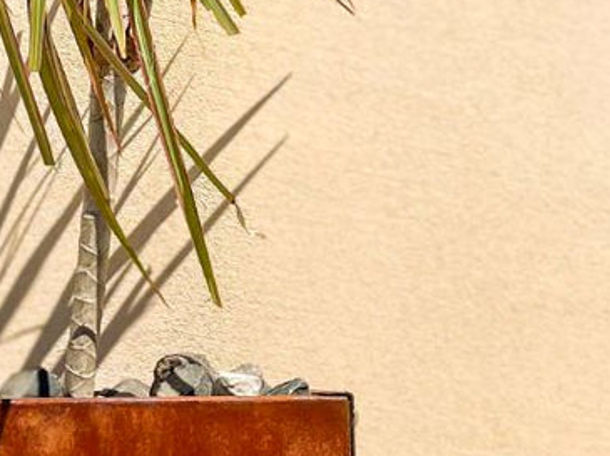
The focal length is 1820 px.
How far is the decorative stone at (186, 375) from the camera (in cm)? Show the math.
Endpoints: (152, 376), (215, 376)
Actual span ~ 8.4 cm
Span in pixels = 215 - 152 = 63 px
Distance from the camera = focal length * actual span / span in pixels = 1820 * 8.4 / 63 = 242.7 cm
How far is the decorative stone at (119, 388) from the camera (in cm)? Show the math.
Endpoints: (95, 391), (149, 390)
Actual span ~ 7.1 cm
Span in pixels = sqrt((149 - 95)**2 + (391 - 390)**2) = 54 px
Distance from the camera = focal length * actual span / span in pixels = 1820 * 7.1 / 54 = 239.3 cm
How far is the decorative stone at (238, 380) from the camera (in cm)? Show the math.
Endpoints: (217, 382), (265, 382)
Actual span ~ 6.5 cm
Span in pixels = 265 - 217 = 48 px
Distance from the camera = focal length * actual span / span in pixels = 1820 * 6.5 / 48 = 246.5 cm
